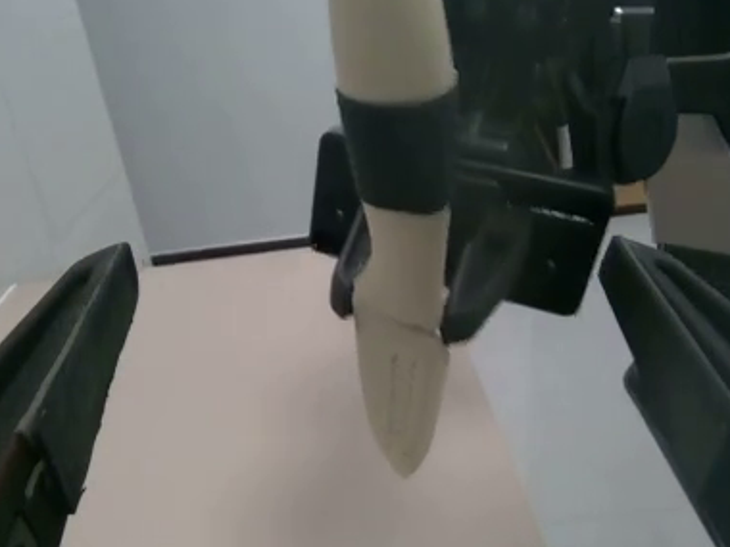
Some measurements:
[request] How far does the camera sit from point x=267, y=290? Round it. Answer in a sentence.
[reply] The distance between the lens and point x=267, y=290 is 76 cm.
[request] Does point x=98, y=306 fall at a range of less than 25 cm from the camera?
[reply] yes
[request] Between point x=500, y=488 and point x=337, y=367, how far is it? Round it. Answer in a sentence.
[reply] The distance from point x=337, y=367 to point x=500, y=488 is 21 cm.
